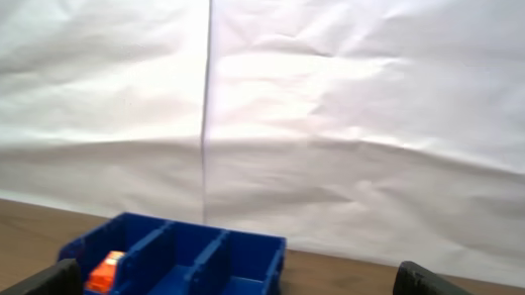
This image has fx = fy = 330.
Input: Determine whether the orange candy must be displaced right or left in the image frame to align with the gripper.
Output: right
Input: The blue three-compartment tray seen at 198,275 stays put; if you carried the orange candy there, would you move it right or left across the image?
Output: right
